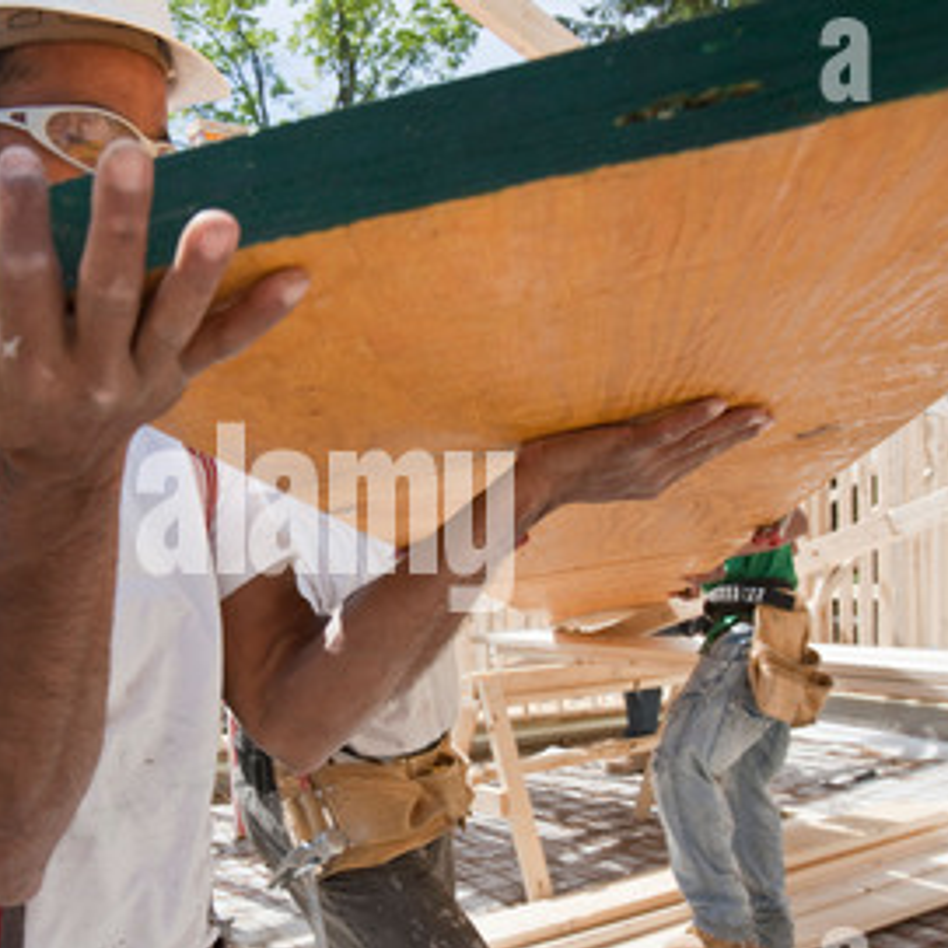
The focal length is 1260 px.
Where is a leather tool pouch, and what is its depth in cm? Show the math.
Location: (379, 802)
Edge pixels: (288, 816), (470, 792)
Span in the image = sqrt((470 - 288)^2 + (816 - 792)^2) = 184 px
True span ≈ 27.7 cm
Depth = focal length * true span / span in the image = 1260 * 27.7 / 184 = 189.7 cm
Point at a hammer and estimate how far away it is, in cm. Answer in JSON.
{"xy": [309, 897], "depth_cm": 165.0}
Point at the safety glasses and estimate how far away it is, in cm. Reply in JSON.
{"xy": [64, 131], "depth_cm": 105.1}
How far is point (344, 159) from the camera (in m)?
0.637
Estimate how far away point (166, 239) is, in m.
0.637
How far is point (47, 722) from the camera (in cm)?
78.4
